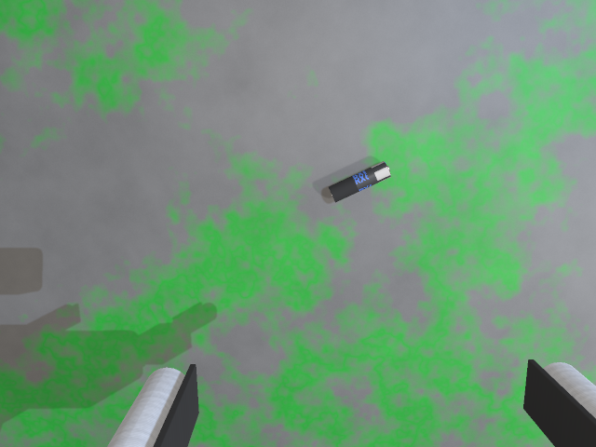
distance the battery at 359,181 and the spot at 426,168 About 0.059 m.
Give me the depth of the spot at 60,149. The depth is 0.368 m.
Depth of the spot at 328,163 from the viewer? About 0.368 m from the camera.
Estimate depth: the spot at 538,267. The spot at 538,267 sits about 0.385 m away.
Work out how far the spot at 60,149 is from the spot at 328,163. About 0.223 m, straight-line.
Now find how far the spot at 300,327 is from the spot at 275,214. The distance is about 0.106 m.
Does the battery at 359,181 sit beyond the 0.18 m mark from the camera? yes
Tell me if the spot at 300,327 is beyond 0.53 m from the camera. no
